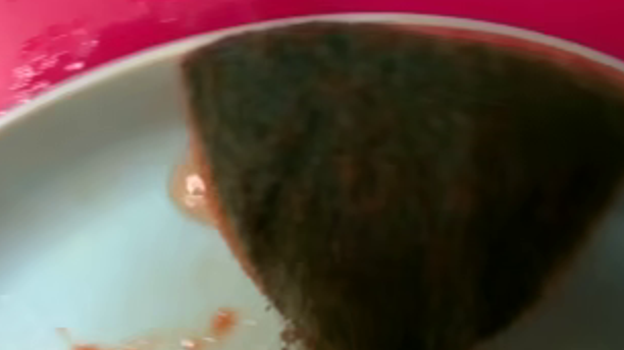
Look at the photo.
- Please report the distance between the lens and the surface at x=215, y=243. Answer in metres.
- 0.095 m.
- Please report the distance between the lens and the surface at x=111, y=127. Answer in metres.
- 0.092 m.
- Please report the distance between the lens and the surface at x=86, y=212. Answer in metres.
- 0.094 m.
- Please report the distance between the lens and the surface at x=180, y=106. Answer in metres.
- 0.092 m.
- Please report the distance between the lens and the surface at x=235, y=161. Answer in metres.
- 0.087 m.
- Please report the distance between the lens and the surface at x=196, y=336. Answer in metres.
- 0.097 m.
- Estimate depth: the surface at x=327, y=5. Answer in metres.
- 0.102 m.
